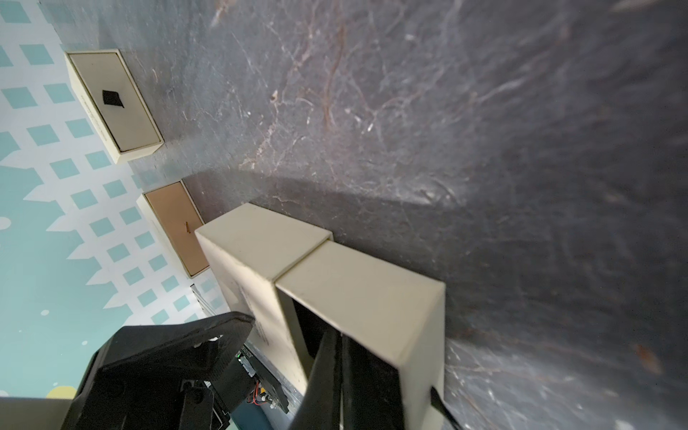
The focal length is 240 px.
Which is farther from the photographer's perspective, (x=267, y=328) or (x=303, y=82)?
(x=267, y=328)

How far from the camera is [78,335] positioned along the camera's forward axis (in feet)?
1.60

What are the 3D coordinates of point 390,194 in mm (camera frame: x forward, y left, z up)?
(82, -17, 4)

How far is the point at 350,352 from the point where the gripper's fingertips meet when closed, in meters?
0.02

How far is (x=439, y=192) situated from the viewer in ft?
0.23

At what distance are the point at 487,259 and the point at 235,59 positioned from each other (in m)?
0.12

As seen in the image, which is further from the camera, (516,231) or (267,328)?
(267,328)

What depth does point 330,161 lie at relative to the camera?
0.311 ft

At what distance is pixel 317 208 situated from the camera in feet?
0.37

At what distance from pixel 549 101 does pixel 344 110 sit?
53 mm

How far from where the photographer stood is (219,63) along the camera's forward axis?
0.386 ft

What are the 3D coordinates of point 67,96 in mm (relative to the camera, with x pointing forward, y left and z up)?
(451, 510, 195)

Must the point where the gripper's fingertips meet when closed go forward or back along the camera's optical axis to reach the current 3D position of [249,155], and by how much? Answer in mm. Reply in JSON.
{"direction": "forward", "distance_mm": 40}

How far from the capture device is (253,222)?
5.34 inches

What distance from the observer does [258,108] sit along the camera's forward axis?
0.11 meters

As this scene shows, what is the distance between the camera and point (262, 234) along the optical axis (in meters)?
0.12

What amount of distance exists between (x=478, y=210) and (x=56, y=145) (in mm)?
687

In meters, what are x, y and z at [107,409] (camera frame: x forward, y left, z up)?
(0.122, 0.117, -0.095)

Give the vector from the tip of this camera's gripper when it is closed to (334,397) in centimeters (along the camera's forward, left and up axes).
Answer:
(-3.1, 0.2, 0.4)

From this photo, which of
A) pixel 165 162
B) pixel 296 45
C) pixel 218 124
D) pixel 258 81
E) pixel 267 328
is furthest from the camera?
pixel 165 162

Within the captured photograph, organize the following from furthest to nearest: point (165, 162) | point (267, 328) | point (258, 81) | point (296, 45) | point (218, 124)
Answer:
1. point (165, 162)
2. point (218, 124)
3. point (267, 328)
4. point (258, 81)
5. point (296, 45)

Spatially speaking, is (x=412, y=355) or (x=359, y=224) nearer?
(x=412, y=355)

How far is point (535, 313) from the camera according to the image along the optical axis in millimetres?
66

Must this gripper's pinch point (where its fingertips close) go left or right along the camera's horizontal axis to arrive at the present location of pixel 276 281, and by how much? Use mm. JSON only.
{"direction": "left", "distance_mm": 25}

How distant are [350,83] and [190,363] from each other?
0.577 ft

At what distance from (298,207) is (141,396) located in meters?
0.14

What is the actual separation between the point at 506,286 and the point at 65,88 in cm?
71.4
